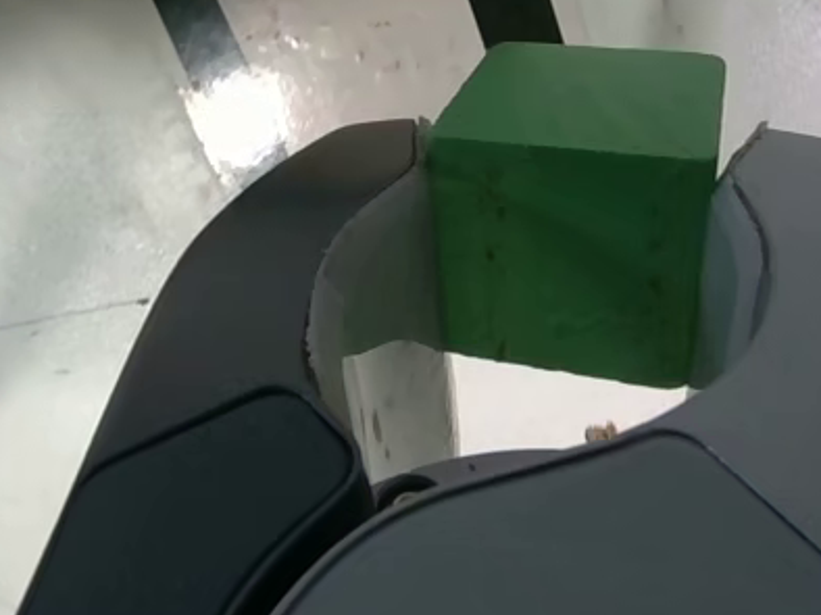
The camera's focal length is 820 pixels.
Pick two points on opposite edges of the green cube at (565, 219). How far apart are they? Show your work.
Physical span ≈ 4.9 cm
Endpoints: (547, 368), (586, 49)
Span in the image = √((586 - 547)² + (368 - 49)²) = 321 px
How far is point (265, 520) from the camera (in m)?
0.06
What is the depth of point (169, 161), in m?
0.23
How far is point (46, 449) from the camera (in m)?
0.30
